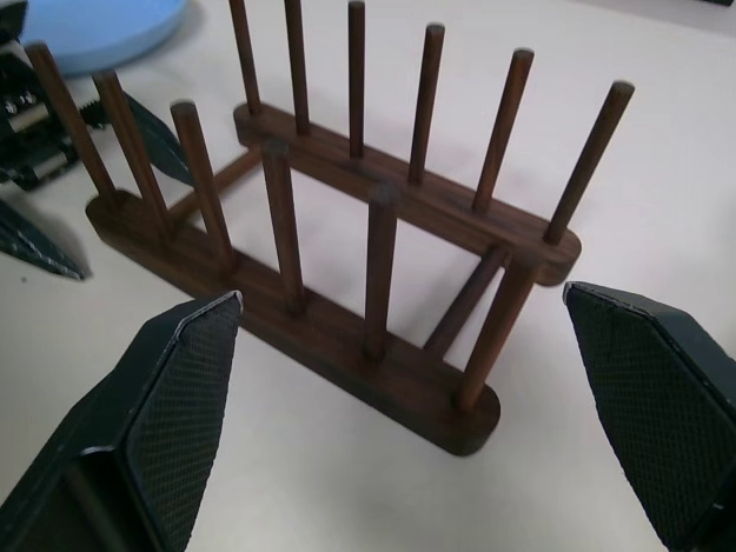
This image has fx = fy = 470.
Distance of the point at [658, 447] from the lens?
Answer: 72mm
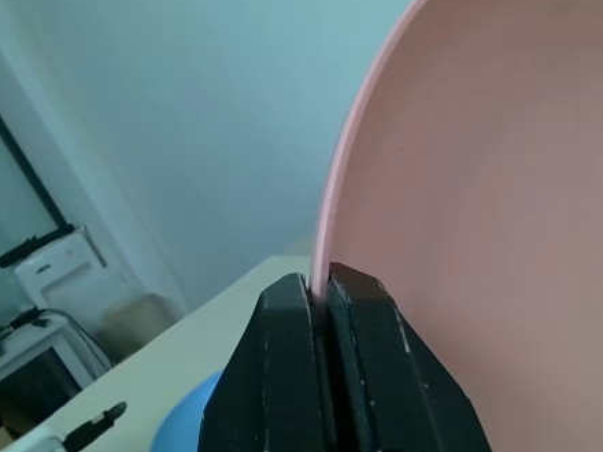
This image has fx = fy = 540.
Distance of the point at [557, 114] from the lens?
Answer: 138mm
